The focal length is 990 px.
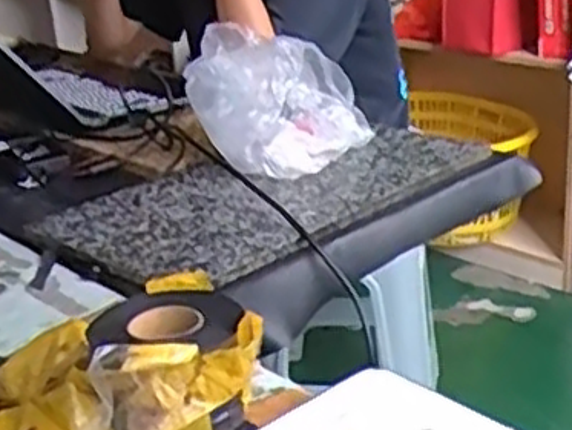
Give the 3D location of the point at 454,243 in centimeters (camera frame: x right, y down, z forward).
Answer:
(44.9, 7.5, 261.1)

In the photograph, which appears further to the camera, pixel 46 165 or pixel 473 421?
pixel 46 165

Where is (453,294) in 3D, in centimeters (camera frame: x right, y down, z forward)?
(43.3, 20.5, 254.0)

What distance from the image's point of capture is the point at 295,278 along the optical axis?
1008 millimetres

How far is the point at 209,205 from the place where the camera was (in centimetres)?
111.1

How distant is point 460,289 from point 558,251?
10.81 inches

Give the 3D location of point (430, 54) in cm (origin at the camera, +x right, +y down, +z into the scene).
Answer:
(37.7, -41.9, 258.1)

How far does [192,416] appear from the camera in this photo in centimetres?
70.1

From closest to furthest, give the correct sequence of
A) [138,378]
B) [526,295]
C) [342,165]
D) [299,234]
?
[138,378] → [299,234] → [342,165] → [526,295]

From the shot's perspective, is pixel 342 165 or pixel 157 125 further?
pixel 157 125

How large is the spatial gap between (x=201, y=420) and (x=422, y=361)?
118.2cm

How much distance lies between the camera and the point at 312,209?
107.2cm

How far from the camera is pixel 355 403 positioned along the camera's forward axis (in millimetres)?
700

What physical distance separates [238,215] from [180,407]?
404 millimetres

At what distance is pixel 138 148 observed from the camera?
52.24 inches

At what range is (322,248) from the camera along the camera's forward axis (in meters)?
1.03

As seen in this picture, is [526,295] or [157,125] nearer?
[157,125]

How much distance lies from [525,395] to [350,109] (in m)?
1.27

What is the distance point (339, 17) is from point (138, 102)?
12.78 inches

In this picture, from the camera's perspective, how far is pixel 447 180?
1.16m

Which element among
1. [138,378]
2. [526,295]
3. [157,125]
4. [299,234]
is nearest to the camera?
[138,378]

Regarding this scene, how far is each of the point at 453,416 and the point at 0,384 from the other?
326 mm

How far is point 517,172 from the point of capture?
47.02 inches
